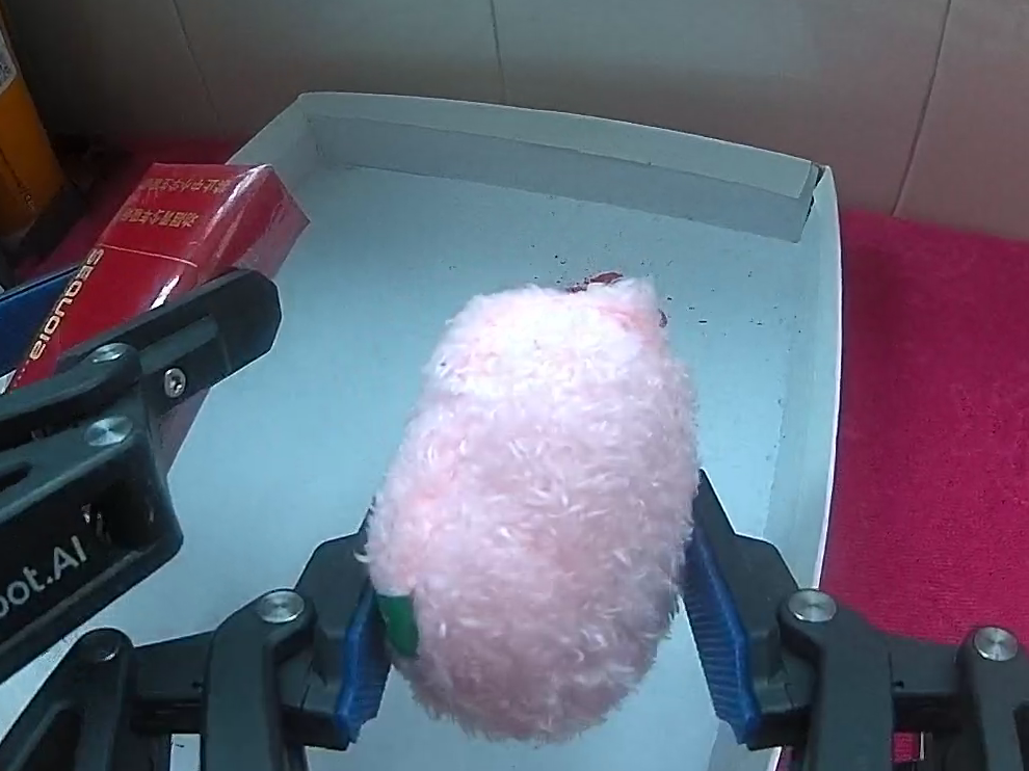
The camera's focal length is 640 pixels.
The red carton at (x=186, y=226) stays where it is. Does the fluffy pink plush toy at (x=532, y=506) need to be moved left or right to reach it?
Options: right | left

left

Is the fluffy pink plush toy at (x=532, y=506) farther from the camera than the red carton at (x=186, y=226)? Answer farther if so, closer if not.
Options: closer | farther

closer

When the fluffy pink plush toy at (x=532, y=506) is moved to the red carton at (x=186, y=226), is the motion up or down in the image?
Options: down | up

up

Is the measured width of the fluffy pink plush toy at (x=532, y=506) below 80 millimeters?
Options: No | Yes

Yes

